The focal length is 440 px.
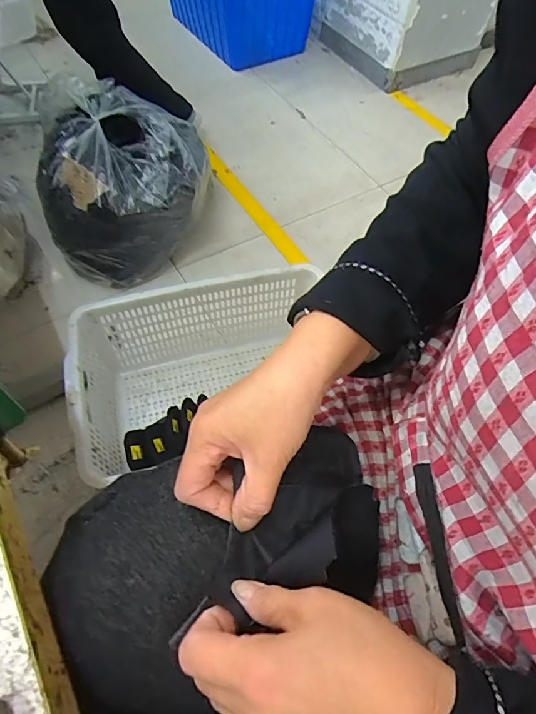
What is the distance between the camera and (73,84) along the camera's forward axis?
1.160m

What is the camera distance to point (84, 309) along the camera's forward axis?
939 mm

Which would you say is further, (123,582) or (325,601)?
(123,582)

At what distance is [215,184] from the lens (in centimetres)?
153.6

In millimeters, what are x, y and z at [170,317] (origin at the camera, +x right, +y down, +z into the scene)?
(-236, -96, 1056)

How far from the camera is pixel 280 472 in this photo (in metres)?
0.277

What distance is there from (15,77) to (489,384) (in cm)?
226.7

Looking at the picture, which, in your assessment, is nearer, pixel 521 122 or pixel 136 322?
pixel 521 122

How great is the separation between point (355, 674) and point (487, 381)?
0.481ft

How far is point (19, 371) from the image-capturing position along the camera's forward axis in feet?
3.806

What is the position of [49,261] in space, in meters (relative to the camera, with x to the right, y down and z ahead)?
(-0.704, -0.309, 1.410)

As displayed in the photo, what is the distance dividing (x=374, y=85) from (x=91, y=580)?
7.004ft

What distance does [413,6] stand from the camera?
64.90 inches

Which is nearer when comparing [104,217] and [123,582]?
[123,582]

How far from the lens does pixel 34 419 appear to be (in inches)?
41.11

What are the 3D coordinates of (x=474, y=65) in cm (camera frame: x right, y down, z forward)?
(94.4, -132.9, 199.9)

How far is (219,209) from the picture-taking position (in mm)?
1482

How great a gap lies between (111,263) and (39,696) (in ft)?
3.758

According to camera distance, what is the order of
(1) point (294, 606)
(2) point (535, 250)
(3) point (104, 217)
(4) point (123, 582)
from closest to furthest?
1. (2) point (535, 250)
2. (1) point (294, 606)
3. (4) point (123, 582)
4. (3) point (104, 217)

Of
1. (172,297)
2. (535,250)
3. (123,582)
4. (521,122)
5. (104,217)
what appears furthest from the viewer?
(104,217)

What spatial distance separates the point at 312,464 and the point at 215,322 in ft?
2.752

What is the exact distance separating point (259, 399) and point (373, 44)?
2113 mm

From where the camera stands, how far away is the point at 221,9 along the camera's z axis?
5.528 feet
